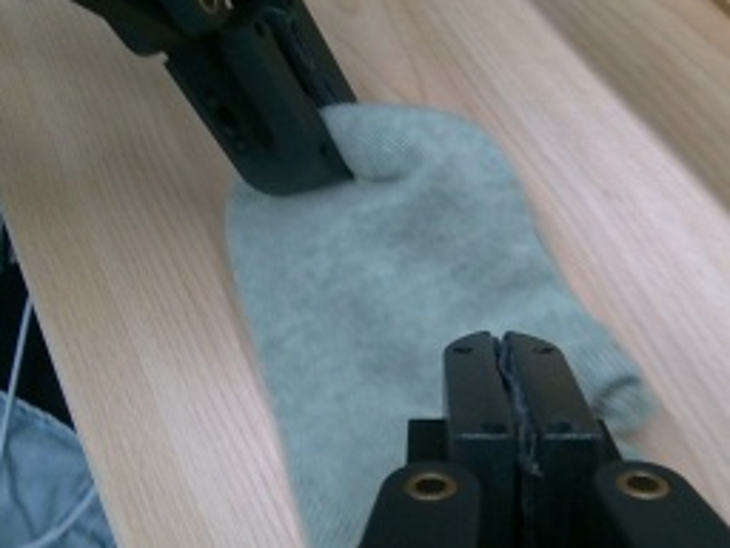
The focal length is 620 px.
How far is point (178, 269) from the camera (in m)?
0.174
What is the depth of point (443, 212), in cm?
14.8
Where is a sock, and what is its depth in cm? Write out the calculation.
Pixel: (397, 283)
Opposite edges: (263, 363), (540, 242)
Span in pixels = sqrt((540 - 263)^2 + (363 - 242)^2) = 302 px
Real span ≈ 7.5 cm
Depth = focal length * real span / span in pixels = 620 * 7.5 / 302 = 15.4 cm
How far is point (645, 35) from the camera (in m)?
0.184
